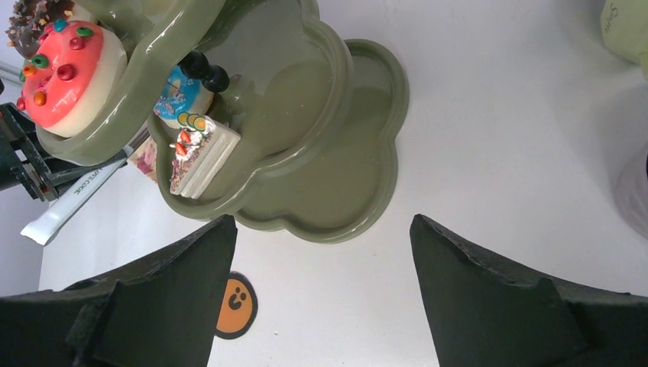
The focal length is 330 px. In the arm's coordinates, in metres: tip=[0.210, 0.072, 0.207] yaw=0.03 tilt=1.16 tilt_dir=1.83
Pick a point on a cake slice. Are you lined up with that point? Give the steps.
Cake slice: pixel (208, 141)
Where the gripper would land if it went straight down: (420, 238)
Error right in the picture ≈ -0.135 m
Error up in the picture ≈ 0.077 m
Picture right, in the arm's axes = (cos(yaw), sin(yaw)) = (cos(0.03), sin(0.03)) = (1.000, 0.030)
Picture up, in the arm's axes = (-sin(yaw), cos(yaw)) = (-0.030, 1.000)
Move = error right × picture right + error up × picture up = -0.135 × (1.000, 0.030) + 0.077 × (-0.030, 1.000) = (-0.137, 0.073) m
Goal = tip + move = (0.210, 0.072) + (-0.137, 0.073) = (0.073, 0.145) m
Distance to move = √((-0.137)² + 0.073²) = 0.155 m
Lined up (within 0.02 m)? 0.155 ≥ 0.02, so no
